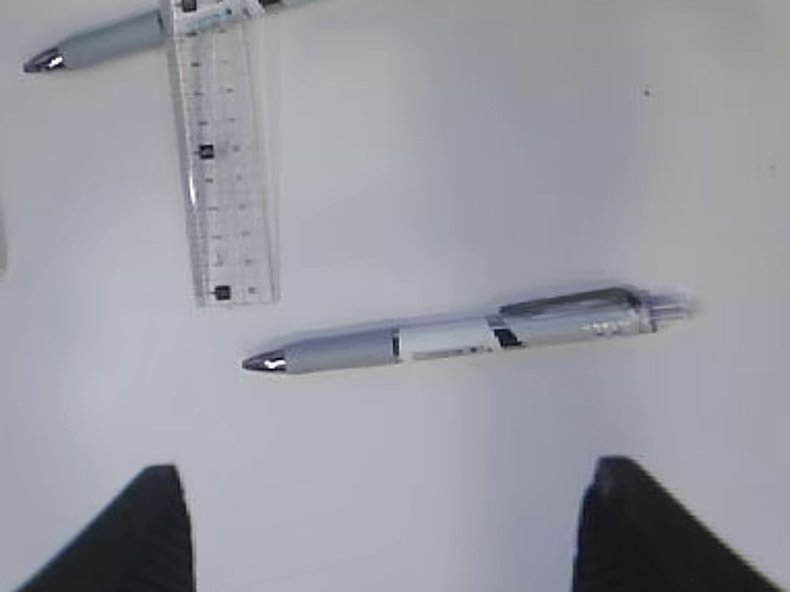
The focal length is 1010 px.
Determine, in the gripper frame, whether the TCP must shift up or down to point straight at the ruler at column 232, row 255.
Down.
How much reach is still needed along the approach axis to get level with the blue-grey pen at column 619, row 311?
7.5 inches.
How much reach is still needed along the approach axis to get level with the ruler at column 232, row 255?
9.0 inches.
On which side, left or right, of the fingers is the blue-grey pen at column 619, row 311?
Right.
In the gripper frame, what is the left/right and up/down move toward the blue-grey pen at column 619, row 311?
Right: 3.2 inches, then down: 2.8 inches.
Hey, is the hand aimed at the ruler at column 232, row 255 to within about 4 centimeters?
No.
